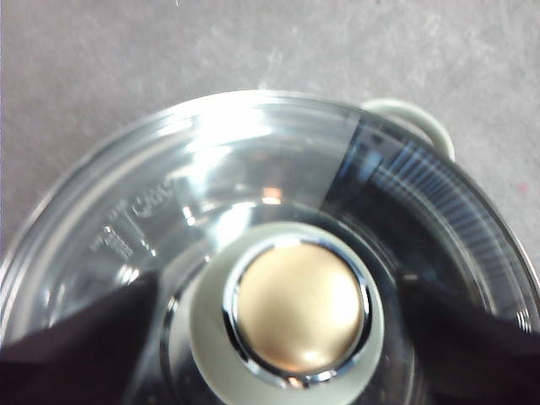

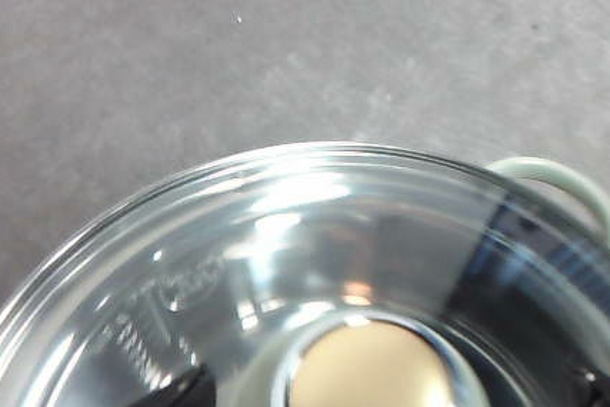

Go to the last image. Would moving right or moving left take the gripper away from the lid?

Left

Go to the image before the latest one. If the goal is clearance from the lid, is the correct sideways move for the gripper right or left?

Right

